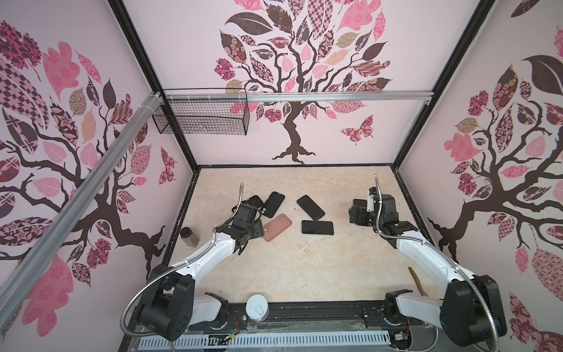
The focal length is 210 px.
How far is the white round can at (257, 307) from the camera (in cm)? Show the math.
True span ≈ 8.1 cm
Endpoints: (248, 298), (266, 316)
Apparent span = sqrt((266 - 248)^2 + (316 - 298)^2) = 25 px
Distance from the camera = focal length * true span / apparent span = 210 * 8.1 / 25 = 68.0 cm
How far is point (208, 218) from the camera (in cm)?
102.2
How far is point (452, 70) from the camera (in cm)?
85.0
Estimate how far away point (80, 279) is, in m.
0.578
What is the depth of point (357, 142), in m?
1.185
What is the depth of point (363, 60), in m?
0.852
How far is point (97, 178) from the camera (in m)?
0.596
